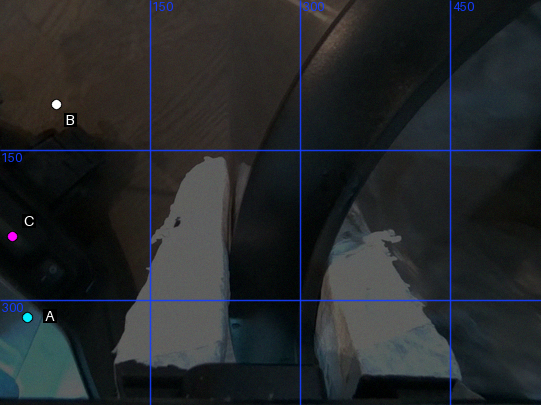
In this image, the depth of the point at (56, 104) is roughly 48.2 cm.
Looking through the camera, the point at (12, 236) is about 29.6 cm away.
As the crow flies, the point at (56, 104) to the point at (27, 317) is 29.6 cm.
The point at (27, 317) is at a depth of 29.5 cm.
